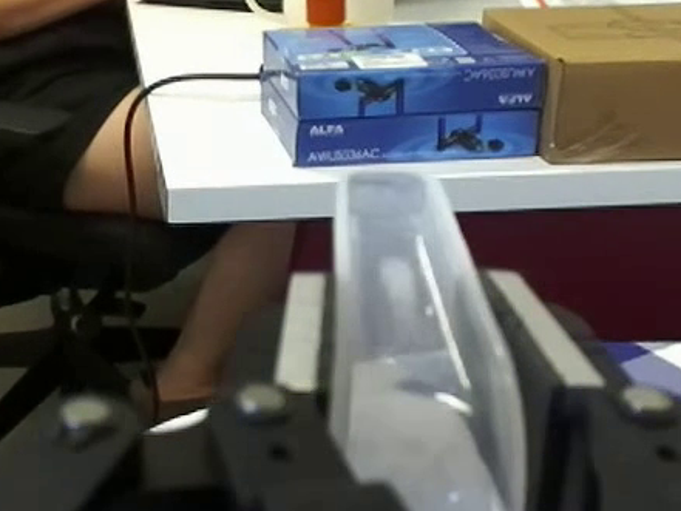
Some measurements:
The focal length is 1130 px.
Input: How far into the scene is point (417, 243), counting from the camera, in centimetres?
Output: The camera is 18.0 cm from point (417, 243).
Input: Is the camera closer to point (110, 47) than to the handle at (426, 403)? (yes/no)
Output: No
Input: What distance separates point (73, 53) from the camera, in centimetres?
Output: Estimated at 124.1 cm.
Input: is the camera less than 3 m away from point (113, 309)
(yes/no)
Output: Yes
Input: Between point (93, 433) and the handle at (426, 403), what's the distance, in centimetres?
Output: Best guess: 5.6 cm.
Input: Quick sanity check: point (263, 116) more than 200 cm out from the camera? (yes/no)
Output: No
